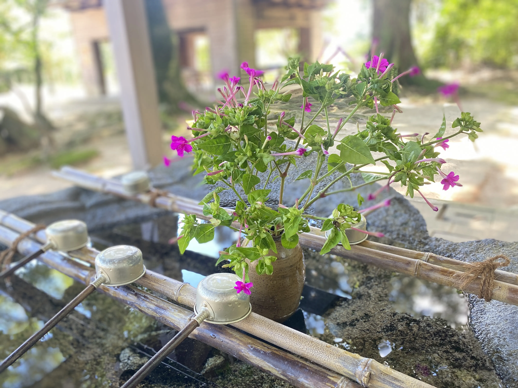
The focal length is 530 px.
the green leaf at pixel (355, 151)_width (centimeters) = 3.8
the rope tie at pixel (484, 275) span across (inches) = 2.2
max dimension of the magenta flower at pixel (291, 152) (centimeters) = 5.1
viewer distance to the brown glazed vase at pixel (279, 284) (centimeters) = 93.5
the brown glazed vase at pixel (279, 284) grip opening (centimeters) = 9.9
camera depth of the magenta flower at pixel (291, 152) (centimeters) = 76.8
